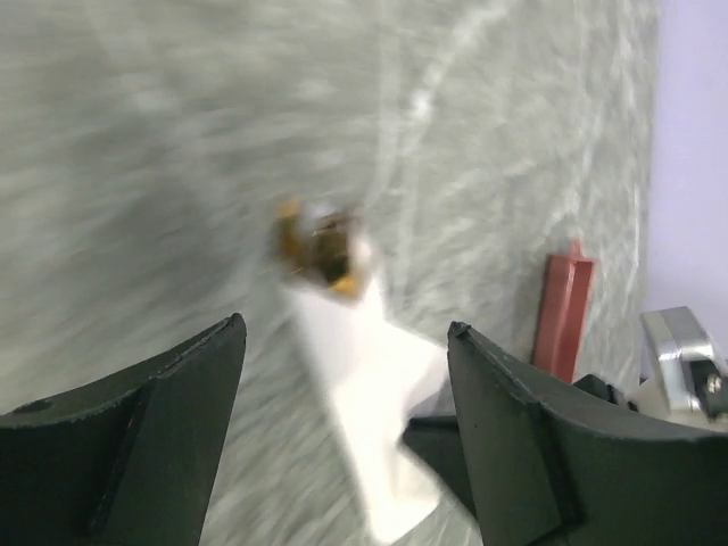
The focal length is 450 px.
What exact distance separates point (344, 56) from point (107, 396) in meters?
0.203

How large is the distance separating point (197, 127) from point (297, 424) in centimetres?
16.2

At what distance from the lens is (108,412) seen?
0.238 feet

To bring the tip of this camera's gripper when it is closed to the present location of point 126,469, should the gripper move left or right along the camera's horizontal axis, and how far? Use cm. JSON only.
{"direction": "left", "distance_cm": 3.6}

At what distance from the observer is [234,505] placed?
9.13 inches

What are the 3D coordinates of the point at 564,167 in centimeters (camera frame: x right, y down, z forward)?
(17.7, -9.4, 38.6)

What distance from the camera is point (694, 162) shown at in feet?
1.699

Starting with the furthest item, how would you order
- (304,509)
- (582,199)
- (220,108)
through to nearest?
(582,199) > (304,509) > (220,108)

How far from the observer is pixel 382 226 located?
26.4 cm

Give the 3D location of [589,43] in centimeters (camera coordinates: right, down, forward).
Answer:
(19.6, -20.0, 38.0)

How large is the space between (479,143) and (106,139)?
23.0cm

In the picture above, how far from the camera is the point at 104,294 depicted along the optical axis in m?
0.177

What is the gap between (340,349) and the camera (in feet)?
0.848

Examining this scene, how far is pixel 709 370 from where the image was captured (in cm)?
20.0

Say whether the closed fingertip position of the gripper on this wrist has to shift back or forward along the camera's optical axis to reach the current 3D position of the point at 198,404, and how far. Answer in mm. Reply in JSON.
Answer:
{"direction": "back", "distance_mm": 40}

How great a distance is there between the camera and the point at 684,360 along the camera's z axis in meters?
0.204

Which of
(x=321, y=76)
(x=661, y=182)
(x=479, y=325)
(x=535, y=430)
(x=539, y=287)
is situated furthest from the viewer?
(x=661, y=182)

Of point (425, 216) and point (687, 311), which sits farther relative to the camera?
point (425, 216)

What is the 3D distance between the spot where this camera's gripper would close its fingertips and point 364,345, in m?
0.123

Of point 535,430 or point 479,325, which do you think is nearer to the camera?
point 535,430

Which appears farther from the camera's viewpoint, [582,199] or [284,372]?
[582,199]

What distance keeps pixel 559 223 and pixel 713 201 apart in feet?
0.885

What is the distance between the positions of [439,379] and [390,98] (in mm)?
192

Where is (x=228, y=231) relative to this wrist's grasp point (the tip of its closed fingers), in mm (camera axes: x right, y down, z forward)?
(-56, -38, 56)

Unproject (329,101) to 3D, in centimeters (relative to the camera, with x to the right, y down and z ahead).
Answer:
(-1.7, -8.9, 22.7)

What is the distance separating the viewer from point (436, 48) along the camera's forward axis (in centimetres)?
26.8

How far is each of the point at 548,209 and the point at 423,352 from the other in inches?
6.95
